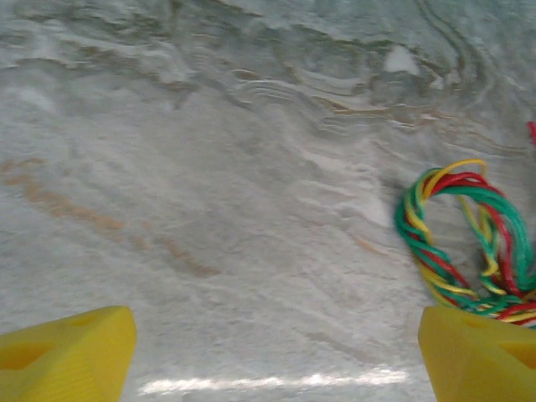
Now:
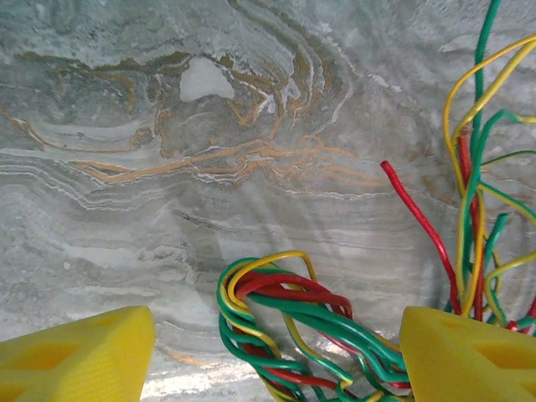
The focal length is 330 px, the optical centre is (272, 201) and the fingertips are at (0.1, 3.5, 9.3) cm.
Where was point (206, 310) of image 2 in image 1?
[384, 214]
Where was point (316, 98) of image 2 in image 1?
[469, 85]
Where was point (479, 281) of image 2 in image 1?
out of view
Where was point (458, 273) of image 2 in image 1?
out of view
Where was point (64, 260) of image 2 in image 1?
[300, 159]
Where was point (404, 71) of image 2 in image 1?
[527, 77]
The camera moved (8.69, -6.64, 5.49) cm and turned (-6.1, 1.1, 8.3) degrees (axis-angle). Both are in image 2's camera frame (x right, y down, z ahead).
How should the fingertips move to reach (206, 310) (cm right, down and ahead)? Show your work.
Match in image 1: (384, 214)
Lens distortion: small
Corrected for the turn = (384, 214) rotated by (6.1, -1.1, -8.3) degrees = (376, 163)
Shift in x = 376 - 206 = 170 px
Pixels from centre = 376 - 272 = 104 px
Depth = (focal length * move right - pixels from centre * move ahead) / shift = (330 * 8.69 - 104 * 5.49) / 170 = (2867.7 - 570.96) / 170 = 2296.74 / 170 = 13.5 cm
Right of the camera = (x - centre x) * depth / focal length = (206 - 272) * 13.5 / 330 = -2.7 cm
Down from the camera = (y - centre y) * depth / focal length = (310 - 201) * 13.5 / 330 = 4.5 cm
From the fingertips = (right, down, depth) - fingertips = (-2.7, 4.5, 13.5) - (0.1, 3.5, 9.3) = (-2.8, 1.0, 4.2) cm
If I closed now, would that point be between the fingertips? no
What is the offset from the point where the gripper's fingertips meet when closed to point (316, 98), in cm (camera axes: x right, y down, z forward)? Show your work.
Match in image 1: (469, 85)
Lens distortion: small
Corrected for the turn = (469, 85) rotated by (6.1, -1.1, -8.3) degrees = (448, 17)
Shift in x = 448 - 316 = 132 px
Pixels from centre = 448 - 272 = 176 px
Depth = (focal length * move right - pixels from centre * move ahead) / shift = (330 * 8.69 - 176 * 5.49) / 132 = (2867.7 - 966.24) / 132 = 1901.46 / 132 = 14.4 cm
Right of the camera = (x - centre x) * depth / focal length = (316 - 272) * 14.4 / 330 = 1.9 cm
Down from the camera = (y - centre y) * depth / focal length = (98 - 201) * 14.4 / 330 = -4.5 cm
From the fingertips = (right, down, depth) - fingertips = (1.9, -4.5, 14.4) - (0.1, 3.5, 9.3) = (1.8, -8.0, 5.1) cm
If I closed now, would that point be between the fingertips? no
